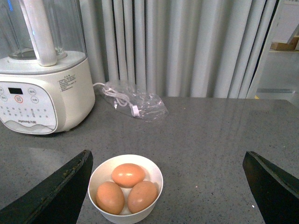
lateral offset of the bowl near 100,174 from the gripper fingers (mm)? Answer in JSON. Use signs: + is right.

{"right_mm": -93}

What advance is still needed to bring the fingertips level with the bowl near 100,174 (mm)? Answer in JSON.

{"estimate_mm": 147}

